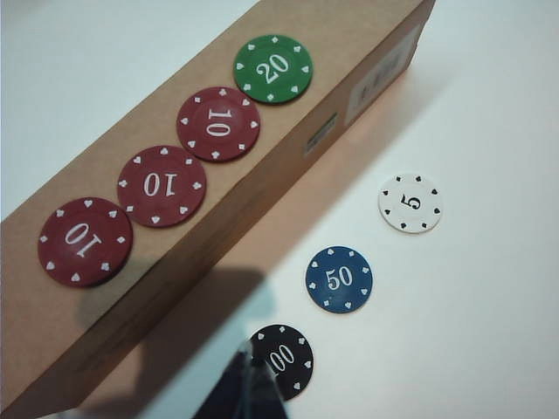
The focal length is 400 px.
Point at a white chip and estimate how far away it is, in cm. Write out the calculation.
Location: (410, 202)
Edge pixels: (378, 203), (441, 203)
Size in the image = 441 - 378 = 63 px
Physical size ≈ 3.8 cm
Distance = focal length * physical size / size in the image = 400 * 3.8 / 63 = 24.1 cm
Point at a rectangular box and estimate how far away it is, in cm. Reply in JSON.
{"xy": [229, 202], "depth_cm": 18.5}
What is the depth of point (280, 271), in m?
0.23
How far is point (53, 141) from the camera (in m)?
0.26
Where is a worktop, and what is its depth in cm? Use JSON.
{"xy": [490, 332], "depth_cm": 22.2}
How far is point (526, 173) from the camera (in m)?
0.25
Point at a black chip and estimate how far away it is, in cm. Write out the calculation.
Location: (282, 360)
Edge pixels: (266, 327), (306, 385)
Size in the image = sqrt((306 - 266)^2 + (385 - 327)^2) = 70 px
Physical size ≈ 3.7 cm
Distance = focal length * physical size / size in the image = 400 * 3.7 / 70 = 21.1 cm
